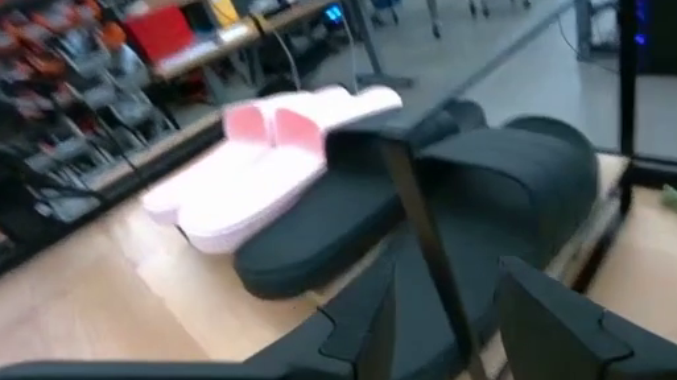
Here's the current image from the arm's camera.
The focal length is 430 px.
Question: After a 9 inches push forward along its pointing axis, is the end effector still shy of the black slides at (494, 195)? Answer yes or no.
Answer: no

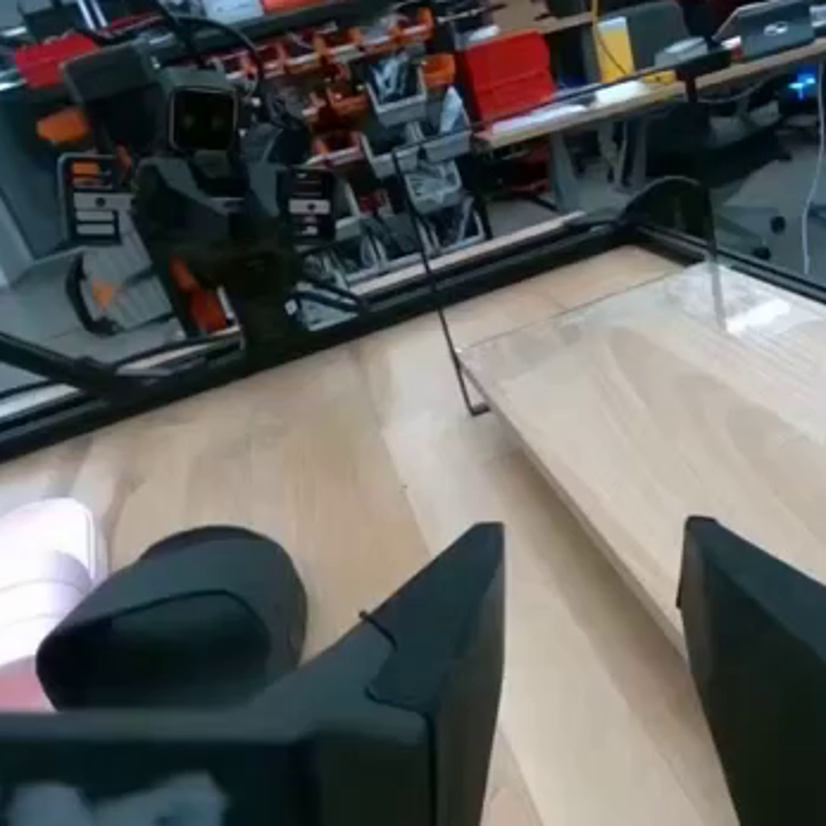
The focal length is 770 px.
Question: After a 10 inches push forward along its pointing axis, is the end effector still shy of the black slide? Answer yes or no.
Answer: no

